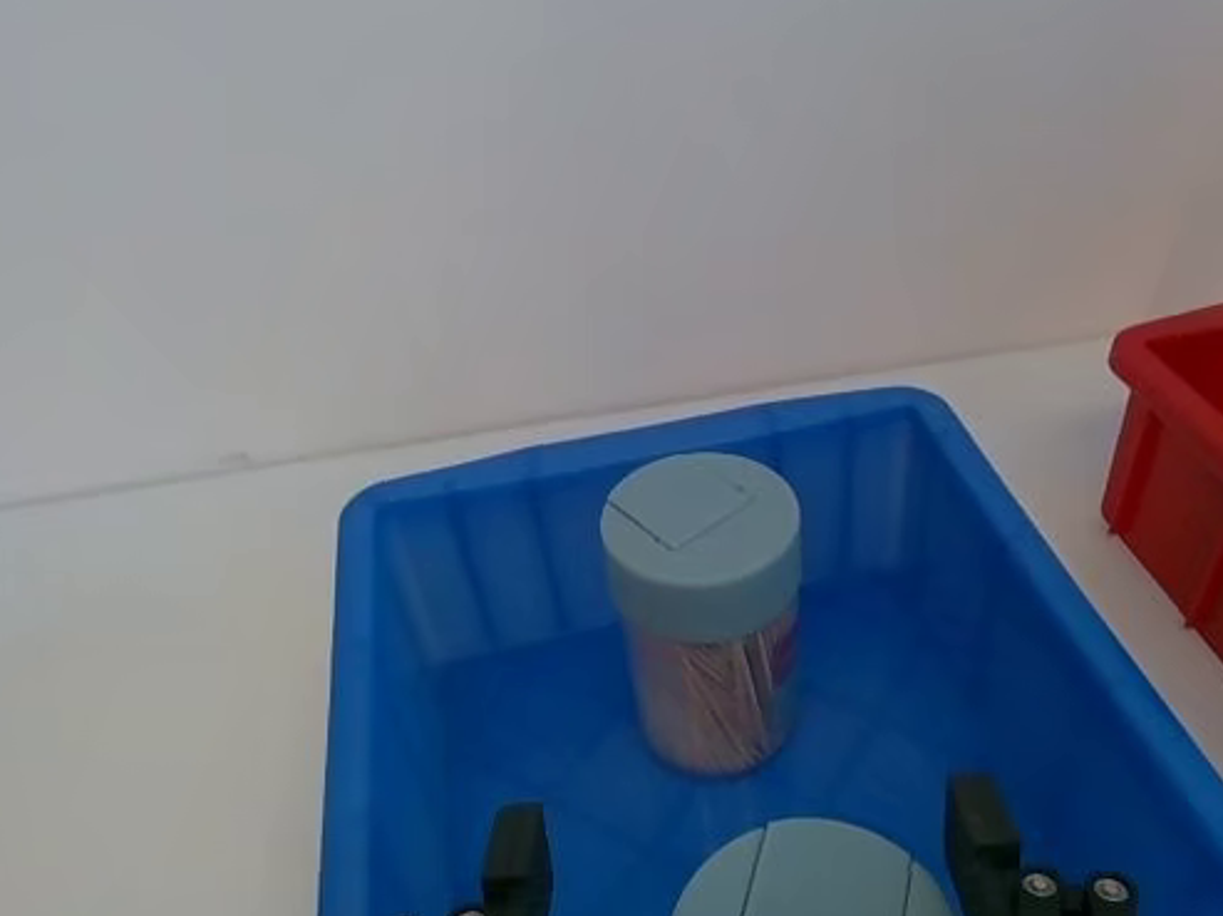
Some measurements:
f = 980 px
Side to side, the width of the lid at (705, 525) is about four centimetres.
